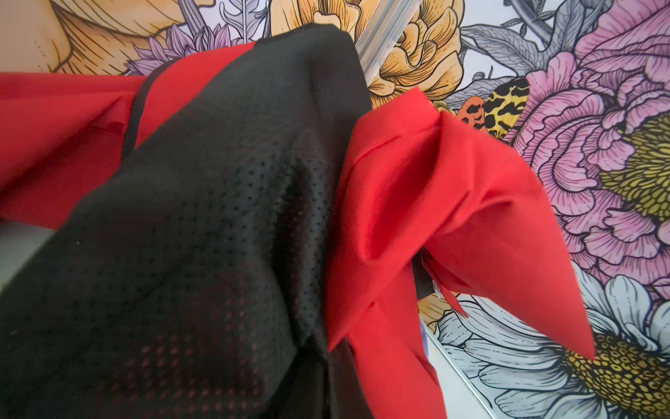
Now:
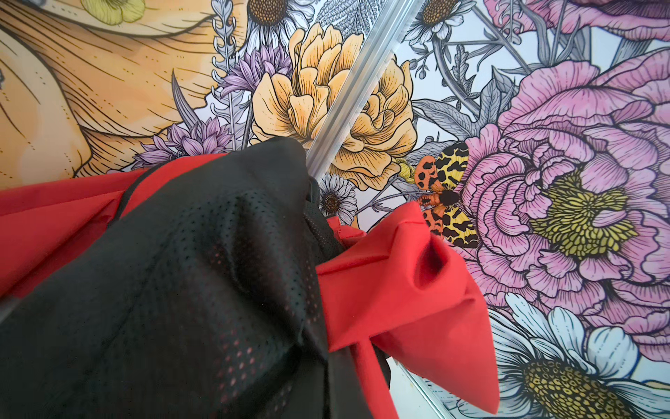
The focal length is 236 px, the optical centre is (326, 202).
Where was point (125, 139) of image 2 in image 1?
[114, 36]
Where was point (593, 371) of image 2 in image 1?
[653, 347]
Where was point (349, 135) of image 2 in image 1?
[378, 75]
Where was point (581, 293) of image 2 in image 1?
[655, 260]
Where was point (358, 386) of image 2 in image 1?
on the gripper
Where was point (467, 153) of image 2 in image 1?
[527, 91]
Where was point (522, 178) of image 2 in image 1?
[599, 121]
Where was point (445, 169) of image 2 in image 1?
[495, 112]
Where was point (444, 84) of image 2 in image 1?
[507, 3]
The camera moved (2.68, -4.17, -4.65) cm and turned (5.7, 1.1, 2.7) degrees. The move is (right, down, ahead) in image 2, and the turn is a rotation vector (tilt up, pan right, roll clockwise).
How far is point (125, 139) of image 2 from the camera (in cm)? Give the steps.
Match in image 1: (114, 36)
Lens distortion: small, but non-square pixels can throw off triangulation
Depth: about 26.3 cm
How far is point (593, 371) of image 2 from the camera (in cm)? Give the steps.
Match in image 1: (653, 347)
Lens distortion: small, but non-square pixels can throw off triangulation
Depth: about 30.1 cm
